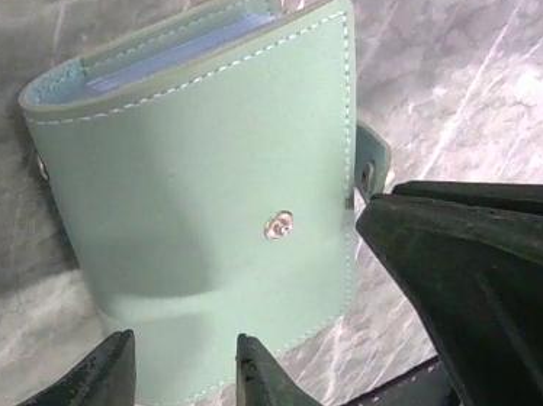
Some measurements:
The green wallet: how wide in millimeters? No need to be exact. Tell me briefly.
85 millimetres, roughly.
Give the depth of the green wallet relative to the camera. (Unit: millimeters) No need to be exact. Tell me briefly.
About 139 millimetres from the camera.
